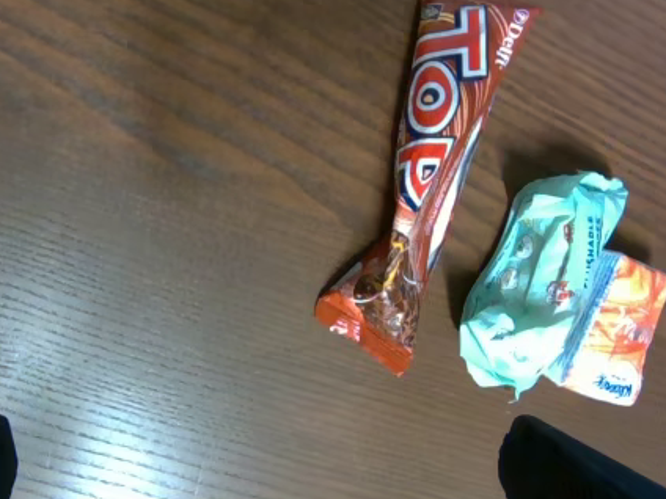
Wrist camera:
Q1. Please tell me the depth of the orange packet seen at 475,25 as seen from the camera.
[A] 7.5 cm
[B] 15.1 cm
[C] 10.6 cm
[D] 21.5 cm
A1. [D]

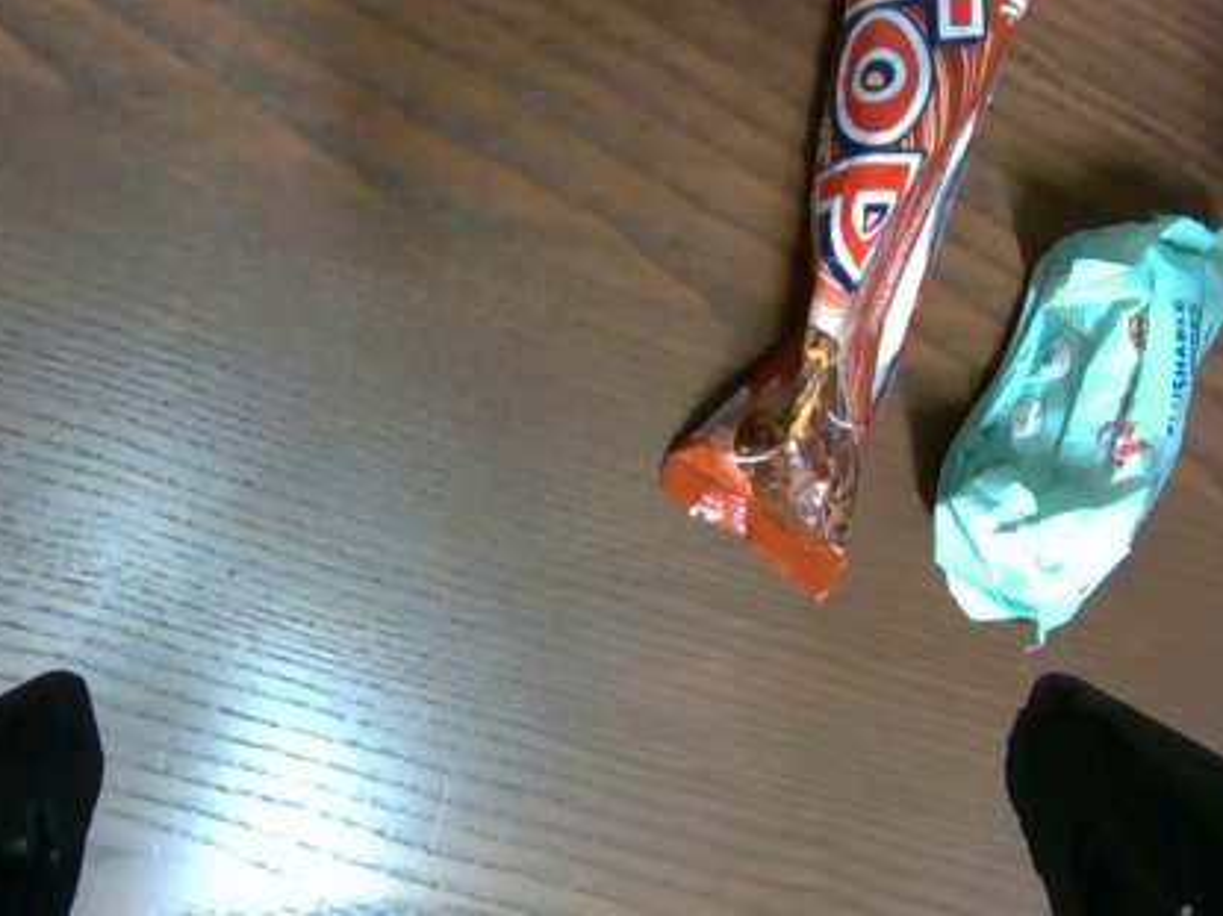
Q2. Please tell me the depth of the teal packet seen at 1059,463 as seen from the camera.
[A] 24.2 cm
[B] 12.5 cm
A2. [A]

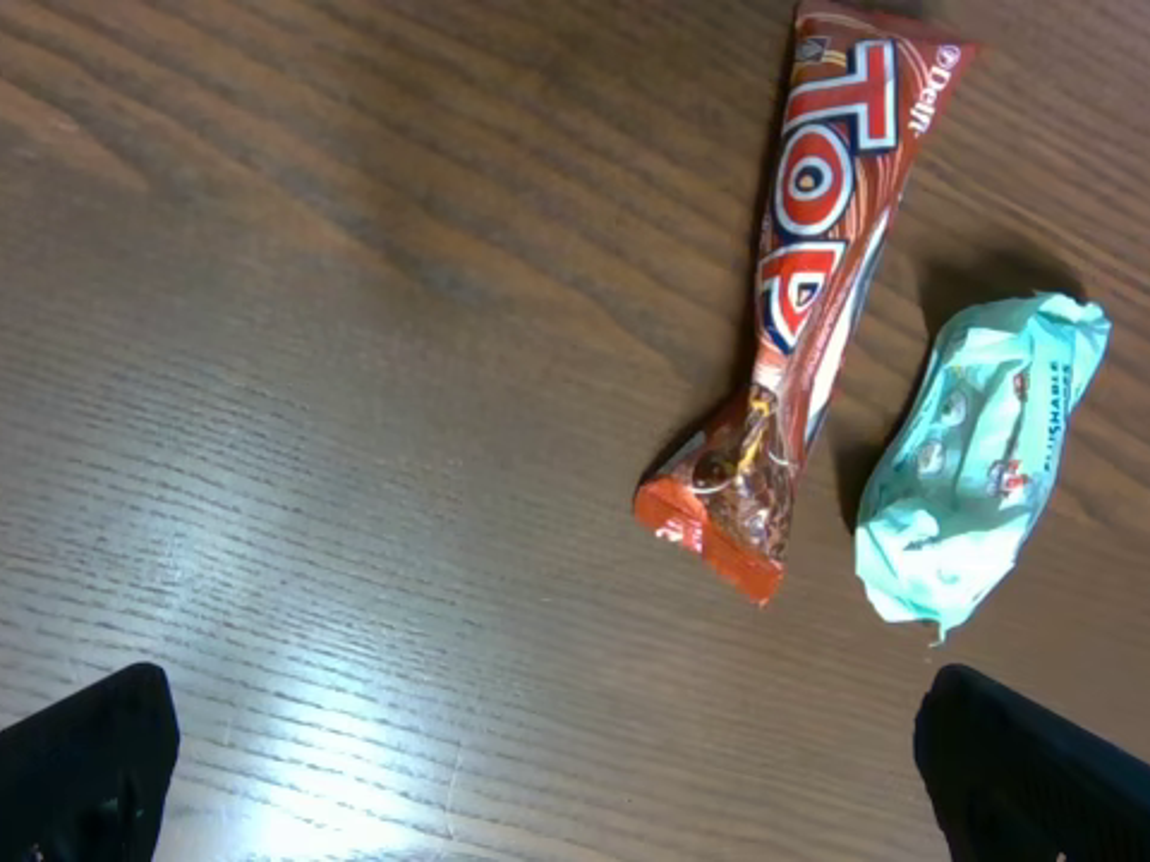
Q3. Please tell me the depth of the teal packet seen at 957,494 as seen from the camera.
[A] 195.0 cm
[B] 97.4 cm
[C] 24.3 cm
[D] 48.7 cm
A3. [C]

